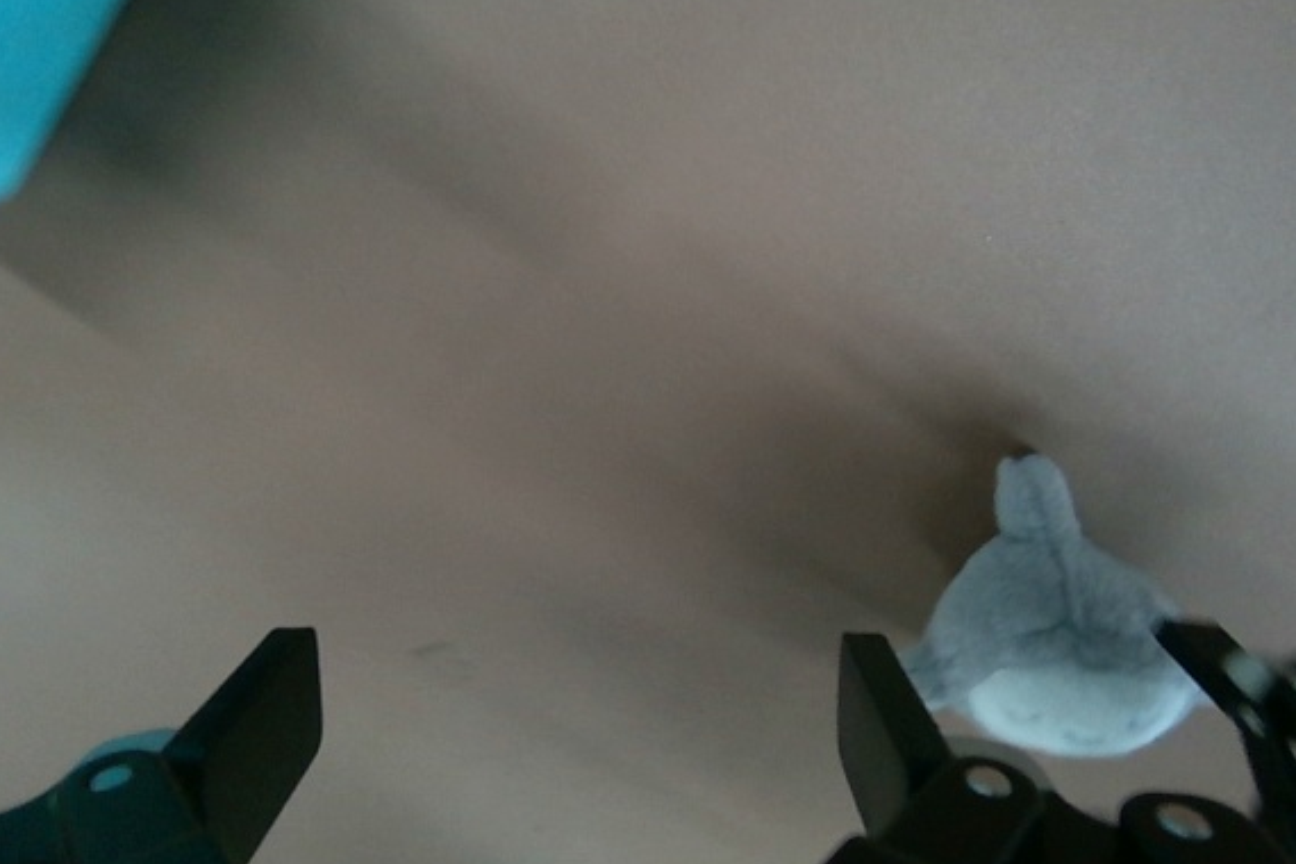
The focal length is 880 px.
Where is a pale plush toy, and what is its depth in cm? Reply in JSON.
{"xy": [1040, 646], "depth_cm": 30.2}
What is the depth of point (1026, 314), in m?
0.32
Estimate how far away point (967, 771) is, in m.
0.11
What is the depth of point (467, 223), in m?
0.33
